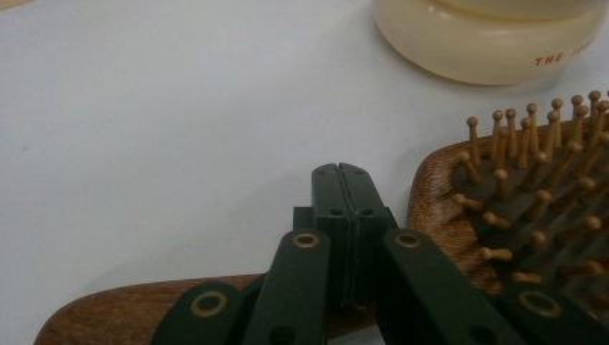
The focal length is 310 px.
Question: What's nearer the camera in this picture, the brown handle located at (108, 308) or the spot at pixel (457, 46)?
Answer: The brown handle located at (108, 308).

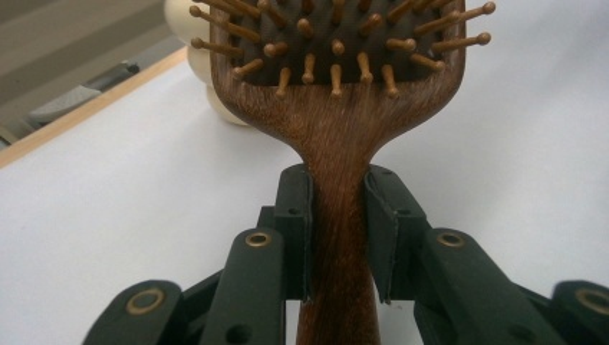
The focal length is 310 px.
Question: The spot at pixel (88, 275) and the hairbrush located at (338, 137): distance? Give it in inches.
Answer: 7.3 in.

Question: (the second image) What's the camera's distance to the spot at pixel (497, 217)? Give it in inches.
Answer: 6.2 in.

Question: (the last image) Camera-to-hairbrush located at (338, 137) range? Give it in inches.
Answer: 3.5 in.

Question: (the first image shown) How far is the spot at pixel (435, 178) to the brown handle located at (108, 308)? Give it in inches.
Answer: 4.2 in.

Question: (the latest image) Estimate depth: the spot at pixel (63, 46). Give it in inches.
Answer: 42.7 in.

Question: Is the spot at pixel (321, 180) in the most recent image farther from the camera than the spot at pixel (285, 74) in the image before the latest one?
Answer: No.

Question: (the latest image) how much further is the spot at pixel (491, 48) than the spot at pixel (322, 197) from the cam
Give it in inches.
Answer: 6.5 in.

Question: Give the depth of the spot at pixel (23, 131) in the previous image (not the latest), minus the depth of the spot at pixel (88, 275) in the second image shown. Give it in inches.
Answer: -2.1 in.

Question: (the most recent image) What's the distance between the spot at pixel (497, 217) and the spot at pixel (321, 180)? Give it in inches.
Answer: 4.6 in.

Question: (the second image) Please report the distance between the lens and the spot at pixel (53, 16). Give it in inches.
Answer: 40.6 in.

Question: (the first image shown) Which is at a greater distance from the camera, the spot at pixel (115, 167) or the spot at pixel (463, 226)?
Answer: The spot at pixel (115, 167).

